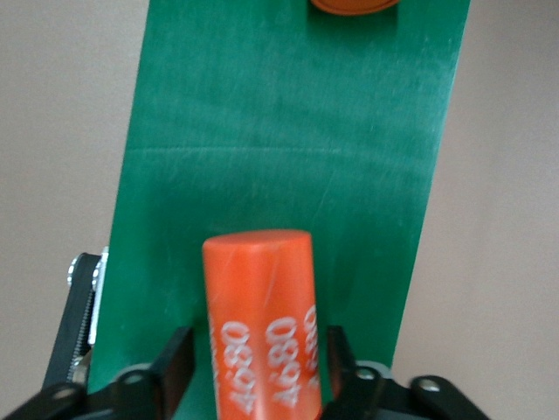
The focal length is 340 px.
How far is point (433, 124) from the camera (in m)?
0.166
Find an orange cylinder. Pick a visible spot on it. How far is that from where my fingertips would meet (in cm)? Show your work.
Where the fingertips would meet: at (261, 342), depth: about 16.4 cm
Orange cylinder: at (259, 324), depth: about 11.9 cm
Forward = object depth - fingertip depth = 11.9 - 16.4 = -4.5 cm
Right of the fingertips: about 0.2 cm
Down from the fingertips: about -2.3 cm
Distance = sqrt(forward^2 + right^2 + down^2) = sqrt((-4.5)^2 + 0.2^2 + (-2.3)^2) = 5.1 cm
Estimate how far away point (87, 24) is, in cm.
20.9
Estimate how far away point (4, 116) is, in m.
0.207
